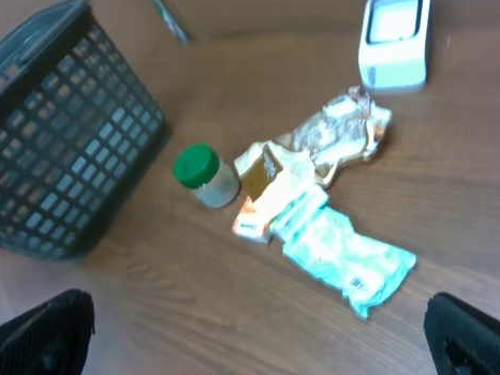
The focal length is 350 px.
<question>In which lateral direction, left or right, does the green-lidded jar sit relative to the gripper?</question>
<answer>left</answer>
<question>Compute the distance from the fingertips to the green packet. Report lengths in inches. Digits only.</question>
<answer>11.2</answer>
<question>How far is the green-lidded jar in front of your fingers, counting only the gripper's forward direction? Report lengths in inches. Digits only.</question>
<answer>14.2</answer>
